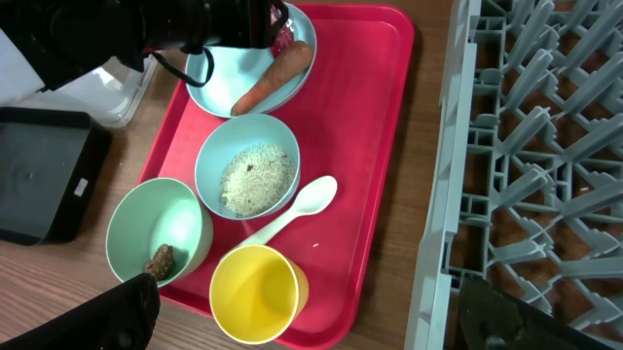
If the photo were rotated 90 degrees clockwise, which would be further right: the yellow cup at column 258, row 286 or the rice at column 260, row 171?
the rice
Cropping away the lower part of the picture bit by bit, which of the carrot at column 293, row 61 or the yellow cup at column 258, row 286 is the last to remain?
the carrot
